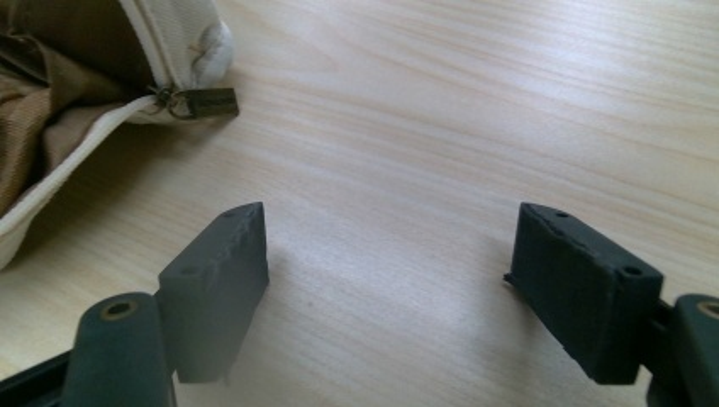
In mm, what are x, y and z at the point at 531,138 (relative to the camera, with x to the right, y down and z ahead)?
(66, -25, 141)

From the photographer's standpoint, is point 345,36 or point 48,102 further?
point 345,36

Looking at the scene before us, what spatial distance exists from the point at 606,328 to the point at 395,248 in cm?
6.5

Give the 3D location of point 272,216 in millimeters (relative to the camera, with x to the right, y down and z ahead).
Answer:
(-30, 5, 128)

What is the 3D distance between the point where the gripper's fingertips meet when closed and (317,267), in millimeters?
27

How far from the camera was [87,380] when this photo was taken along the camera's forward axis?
0.048 meters

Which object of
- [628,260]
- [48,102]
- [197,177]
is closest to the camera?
[628,260]

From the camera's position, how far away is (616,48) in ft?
0.536

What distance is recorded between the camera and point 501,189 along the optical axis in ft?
0.429

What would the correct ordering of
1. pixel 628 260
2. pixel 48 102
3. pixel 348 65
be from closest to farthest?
pixel 628 260 → pixel 48 102 → pixel 348 65

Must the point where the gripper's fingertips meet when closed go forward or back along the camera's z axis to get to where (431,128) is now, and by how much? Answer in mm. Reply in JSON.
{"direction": "forward", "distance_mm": 31}

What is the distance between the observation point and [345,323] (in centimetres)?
11.1

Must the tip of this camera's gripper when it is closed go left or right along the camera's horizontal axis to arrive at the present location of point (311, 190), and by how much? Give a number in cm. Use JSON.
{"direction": "left", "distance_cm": 2.6}

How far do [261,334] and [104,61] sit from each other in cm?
9.8

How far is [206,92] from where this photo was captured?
0.442 ft

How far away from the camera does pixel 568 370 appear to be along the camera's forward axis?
0.104 metres

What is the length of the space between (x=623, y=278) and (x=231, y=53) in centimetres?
14.3

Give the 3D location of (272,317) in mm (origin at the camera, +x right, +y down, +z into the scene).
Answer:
(-26, 35, 112)

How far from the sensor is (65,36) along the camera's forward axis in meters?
0.107

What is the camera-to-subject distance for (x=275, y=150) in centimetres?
14.0

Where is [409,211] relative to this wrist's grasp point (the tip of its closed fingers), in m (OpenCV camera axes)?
(0.009, -0.004, 0.015)

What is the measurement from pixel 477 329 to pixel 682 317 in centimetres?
5.7

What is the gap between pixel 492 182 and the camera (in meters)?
0.132

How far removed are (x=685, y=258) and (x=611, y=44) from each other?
100 mm

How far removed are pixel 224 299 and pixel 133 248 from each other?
0.244 feet

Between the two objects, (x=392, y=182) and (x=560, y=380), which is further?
(x=392, y=182)

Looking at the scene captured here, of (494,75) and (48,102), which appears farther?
(494,75)
